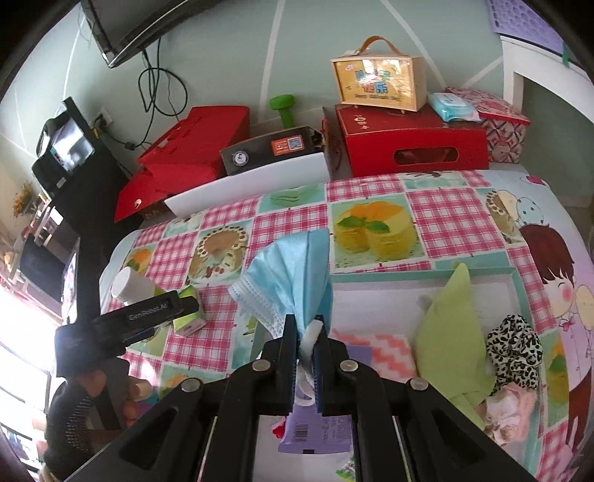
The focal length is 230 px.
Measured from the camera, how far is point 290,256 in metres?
0.130

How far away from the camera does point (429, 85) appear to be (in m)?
0.433

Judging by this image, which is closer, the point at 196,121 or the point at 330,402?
the point at 330,402

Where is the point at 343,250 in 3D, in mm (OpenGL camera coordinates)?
(54, 14, -290)

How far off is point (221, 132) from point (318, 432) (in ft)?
1.931

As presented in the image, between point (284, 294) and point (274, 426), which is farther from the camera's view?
point (274, 426)

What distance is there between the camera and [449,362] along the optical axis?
15.7 centimetres

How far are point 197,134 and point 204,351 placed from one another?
50.2cm

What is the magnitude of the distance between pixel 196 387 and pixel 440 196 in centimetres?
36.3

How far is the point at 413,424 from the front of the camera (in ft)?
0.167

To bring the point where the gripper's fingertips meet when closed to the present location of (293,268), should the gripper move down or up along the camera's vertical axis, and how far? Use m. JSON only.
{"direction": "up", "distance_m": 0.032}

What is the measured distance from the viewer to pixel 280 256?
0.448 feet

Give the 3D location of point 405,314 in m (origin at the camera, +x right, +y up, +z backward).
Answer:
(0.110, -0.055, -0.217)

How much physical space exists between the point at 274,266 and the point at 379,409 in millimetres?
99

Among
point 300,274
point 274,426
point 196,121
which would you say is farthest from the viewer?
point 196,121

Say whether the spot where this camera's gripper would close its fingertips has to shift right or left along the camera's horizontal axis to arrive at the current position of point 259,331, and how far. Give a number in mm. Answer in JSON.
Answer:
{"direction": "left", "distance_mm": 45}

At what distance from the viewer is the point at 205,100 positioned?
0.533m

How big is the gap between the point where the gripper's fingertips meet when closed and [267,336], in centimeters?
12.2

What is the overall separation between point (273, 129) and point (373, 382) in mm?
715

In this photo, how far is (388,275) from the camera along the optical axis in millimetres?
224

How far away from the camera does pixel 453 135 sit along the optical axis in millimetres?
340

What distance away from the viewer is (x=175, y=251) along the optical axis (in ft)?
1.299

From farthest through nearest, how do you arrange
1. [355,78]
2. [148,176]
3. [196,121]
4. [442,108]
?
1. [148,176]
2. [196,121]
3. [355,78]
4. [442,108]

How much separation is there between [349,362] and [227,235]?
1.098ft

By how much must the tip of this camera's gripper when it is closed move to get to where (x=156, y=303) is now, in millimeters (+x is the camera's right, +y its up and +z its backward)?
(-124, 1, -33)

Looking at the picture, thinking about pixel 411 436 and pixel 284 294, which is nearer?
pixel 411 436

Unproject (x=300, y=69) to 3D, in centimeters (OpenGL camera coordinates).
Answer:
(-0.1, 52.8, -46.4)
